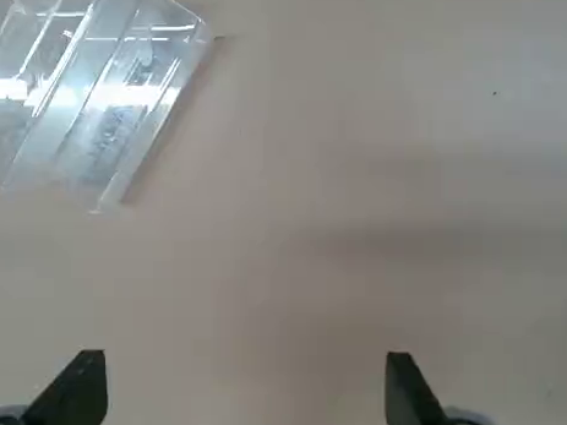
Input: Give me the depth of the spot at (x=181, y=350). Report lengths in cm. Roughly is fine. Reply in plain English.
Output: It's about 61 cm away.
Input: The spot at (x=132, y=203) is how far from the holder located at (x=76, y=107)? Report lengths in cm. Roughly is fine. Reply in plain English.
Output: 13 cm
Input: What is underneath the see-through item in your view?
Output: a plain beige surface
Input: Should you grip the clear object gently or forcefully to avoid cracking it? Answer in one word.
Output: gently
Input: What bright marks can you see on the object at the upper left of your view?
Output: shiny white reflections
